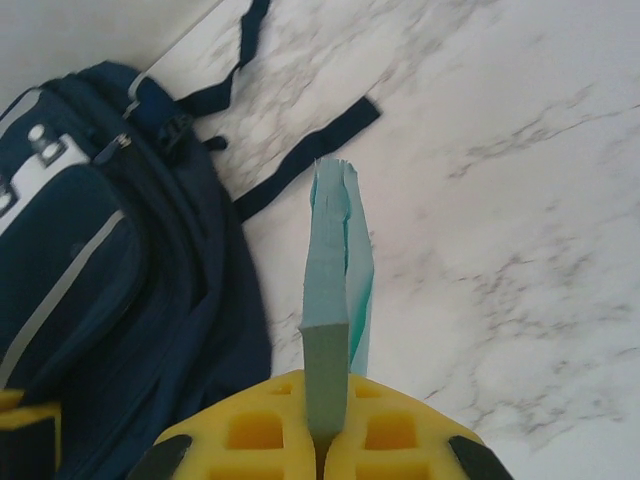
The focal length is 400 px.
Estimate the true distance between point (488, 218) and point (25, 241). Report lengths in mm. 338 millimetres
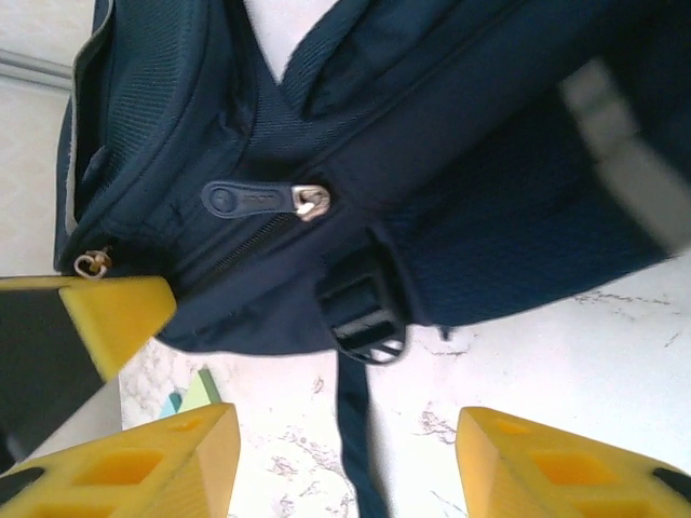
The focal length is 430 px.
Estimate the true distance between point (360, 323) and point (259, 140). Report lengths in mm. 70 millimetres
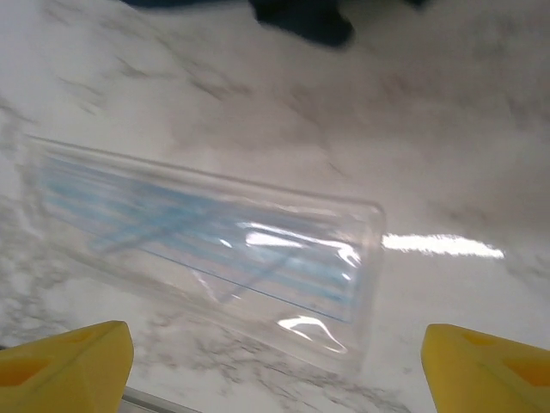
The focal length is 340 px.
Estimate the true distance between point (202, 234) and point (69, 213). Report lengths in mm. 105 millimetres
